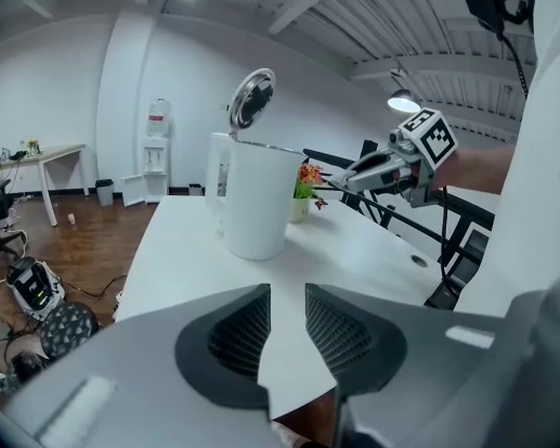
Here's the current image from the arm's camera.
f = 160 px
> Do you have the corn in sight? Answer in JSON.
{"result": false}
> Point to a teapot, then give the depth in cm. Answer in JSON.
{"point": [256, 197], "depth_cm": 27.5}
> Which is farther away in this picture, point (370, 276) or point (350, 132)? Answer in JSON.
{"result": "point (350, 132)"}
